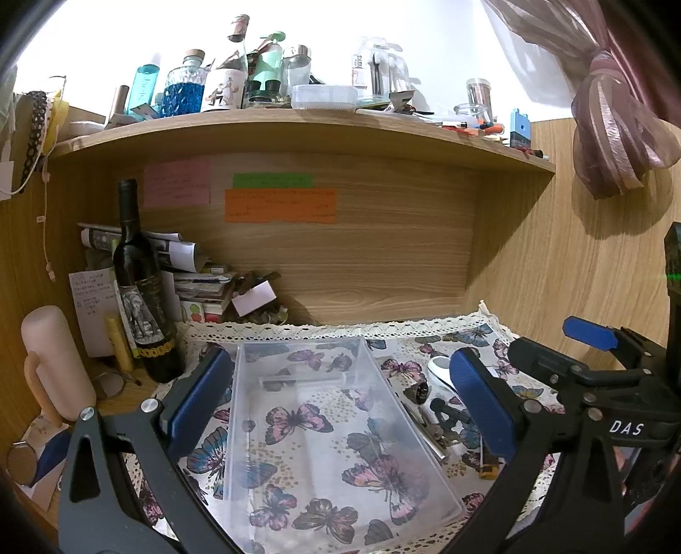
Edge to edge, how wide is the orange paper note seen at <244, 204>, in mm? About 58mm, judging by the image.
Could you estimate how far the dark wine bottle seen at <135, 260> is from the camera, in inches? Roughly 10.3in from the viewpoint.
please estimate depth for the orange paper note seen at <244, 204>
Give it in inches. 17.3in, roughly.
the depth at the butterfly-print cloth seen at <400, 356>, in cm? About 41.9cm from the camera.
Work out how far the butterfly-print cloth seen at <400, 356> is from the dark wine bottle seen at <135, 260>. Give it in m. It comes to 0.427m.
